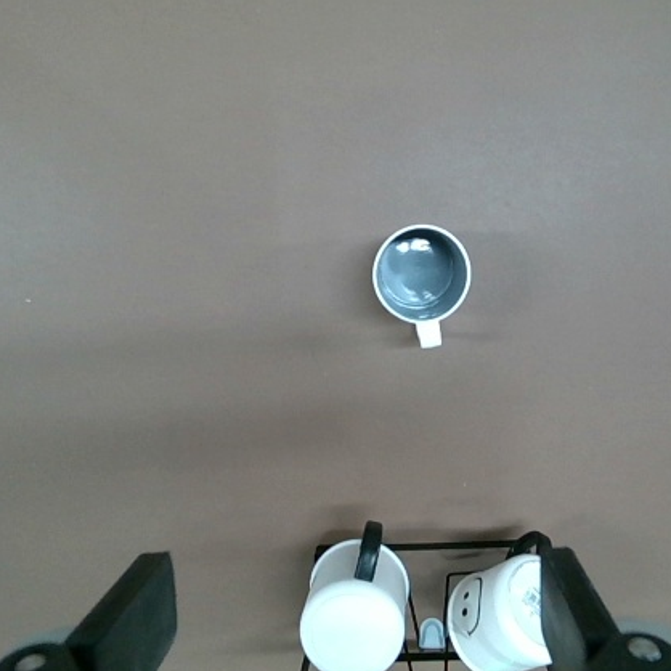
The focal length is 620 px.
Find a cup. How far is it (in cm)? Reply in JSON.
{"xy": [353, 614], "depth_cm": 48.2}
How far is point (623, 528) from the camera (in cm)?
65.6
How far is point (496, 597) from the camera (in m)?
0.489
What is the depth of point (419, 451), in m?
0.644
